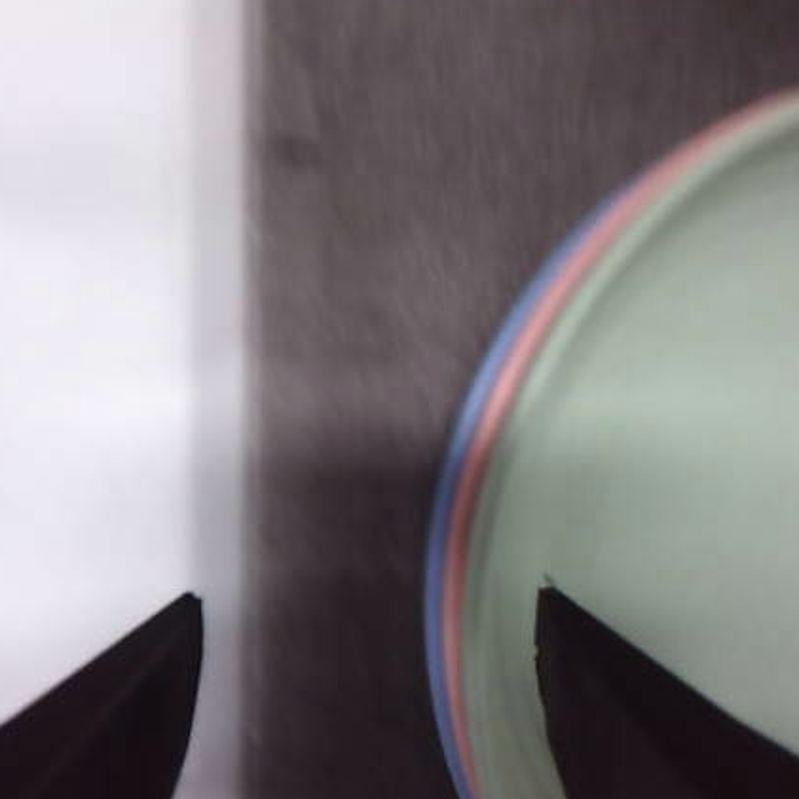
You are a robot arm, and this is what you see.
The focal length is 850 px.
Would a 54 millimeters advance of the TCP along its approach vector fall short of the green plate at <733, 494>? Write 1 for yes and 0 for no. 1
Which side of the fingers is the green plate at <733, 494> on, and how far over? (in mm) Tell me briefly. Close to 88 millimeters right.
